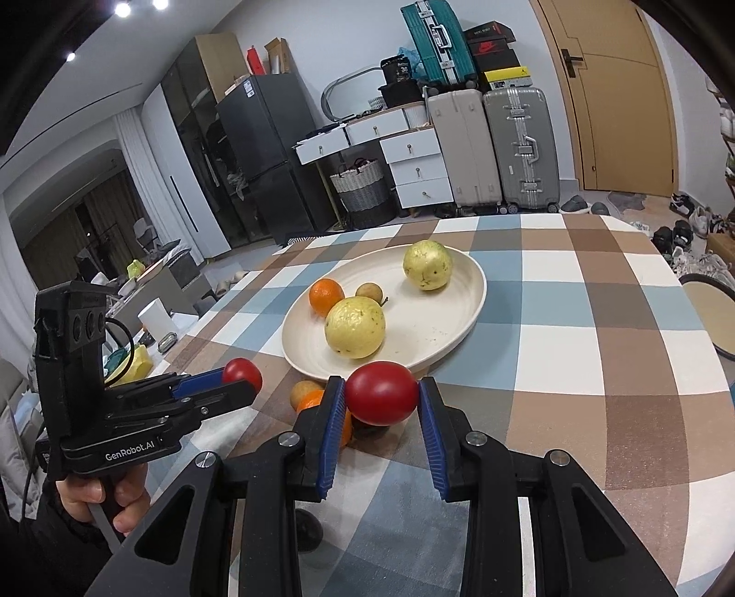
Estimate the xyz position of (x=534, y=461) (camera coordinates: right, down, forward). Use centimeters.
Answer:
(4.5, 4.2, 6.6)

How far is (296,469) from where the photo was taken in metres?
0.069

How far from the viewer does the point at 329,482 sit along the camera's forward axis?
72mm

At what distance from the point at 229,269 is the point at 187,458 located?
2796 mm

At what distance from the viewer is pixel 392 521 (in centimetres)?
13.1

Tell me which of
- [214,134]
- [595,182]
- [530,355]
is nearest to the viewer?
[530,355]

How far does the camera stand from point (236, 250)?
300.9cm

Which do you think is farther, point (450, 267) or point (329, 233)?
point (329, 233)

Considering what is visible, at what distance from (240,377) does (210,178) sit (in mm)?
3117

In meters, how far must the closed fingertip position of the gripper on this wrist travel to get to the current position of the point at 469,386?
0.088

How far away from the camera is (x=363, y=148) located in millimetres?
1768

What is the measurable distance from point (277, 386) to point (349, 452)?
0.111 m

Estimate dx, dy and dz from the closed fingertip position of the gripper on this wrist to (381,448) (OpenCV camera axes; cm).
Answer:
(-0.1, 5.1, 4.5)

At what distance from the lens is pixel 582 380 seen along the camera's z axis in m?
0.157

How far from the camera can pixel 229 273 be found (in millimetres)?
2447

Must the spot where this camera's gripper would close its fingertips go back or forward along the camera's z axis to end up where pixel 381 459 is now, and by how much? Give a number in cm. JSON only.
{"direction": "forward", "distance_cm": 3.8}

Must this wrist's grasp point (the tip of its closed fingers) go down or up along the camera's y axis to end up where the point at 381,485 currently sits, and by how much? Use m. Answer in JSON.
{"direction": "down", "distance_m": 0.067}

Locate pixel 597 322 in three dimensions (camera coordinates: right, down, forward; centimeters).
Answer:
(18.4, 0.4, 18.7)

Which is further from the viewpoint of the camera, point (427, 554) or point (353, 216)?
point (353, 216)

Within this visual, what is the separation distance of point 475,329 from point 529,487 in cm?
18.0

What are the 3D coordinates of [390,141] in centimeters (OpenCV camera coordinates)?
(5.7, -109.3, 150.6)

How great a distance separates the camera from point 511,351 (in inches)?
7.92

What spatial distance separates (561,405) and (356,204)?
1.959m

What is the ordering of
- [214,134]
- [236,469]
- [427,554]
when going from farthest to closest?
[214,134] > [427,554] > [236,469]

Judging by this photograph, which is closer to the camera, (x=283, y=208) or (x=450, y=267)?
(x=450, y=267)

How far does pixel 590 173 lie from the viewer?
142.0 cm

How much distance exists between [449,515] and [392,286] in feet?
0.794
